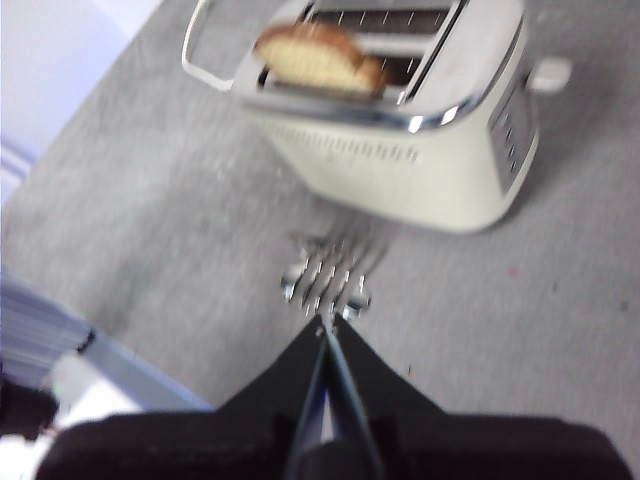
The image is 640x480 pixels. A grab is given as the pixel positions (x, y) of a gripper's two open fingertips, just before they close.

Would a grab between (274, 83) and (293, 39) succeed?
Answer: Yes

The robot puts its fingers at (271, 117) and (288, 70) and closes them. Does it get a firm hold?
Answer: No

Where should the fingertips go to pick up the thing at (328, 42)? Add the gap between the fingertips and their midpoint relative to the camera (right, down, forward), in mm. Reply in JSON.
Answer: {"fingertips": [[305, 94], [382, 27]], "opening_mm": 78, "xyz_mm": [12, -136, 348]}

